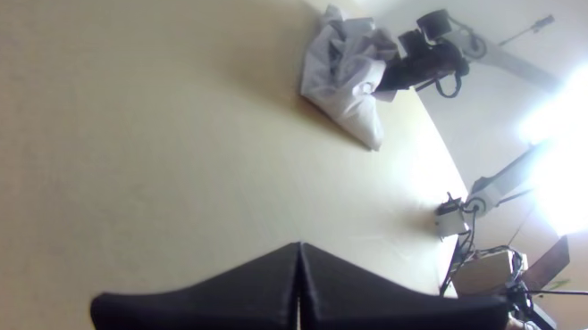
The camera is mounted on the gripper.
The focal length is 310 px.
(1) what depth is the spot at pixel <256, 207> at
a) 28.9 inches
b) 13.4 inches
Solution: b) 13.4 inches
(2) How far is the t-shirt at pixel <349, 84> from me, looking through this camera?
a) 18.7 inches
b) 30.8 inches
c) 83.8 inches
d) 50.8 inches
Solution: a) 18.7 inches
(3) The spot at pixel <451, 127> vs the spot at pixel <176, 223>: how much deeper into the scene is the first?
a) 33.4 inches
b) 65.9 inches
c) 46.9 inches
d) 92.6 inches
Solution: c) 46.9 inches
